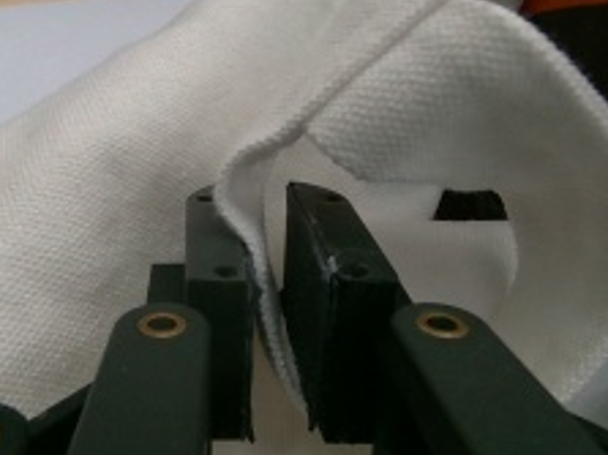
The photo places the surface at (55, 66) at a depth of 0.292 m.
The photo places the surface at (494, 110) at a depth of 0.093 m.
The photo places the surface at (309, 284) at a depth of 0.092 m.
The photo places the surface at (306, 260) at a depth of 0.094 m.
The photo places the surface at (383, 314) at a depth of 0.084 m.
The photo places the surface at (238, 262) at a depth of 0.089 m.
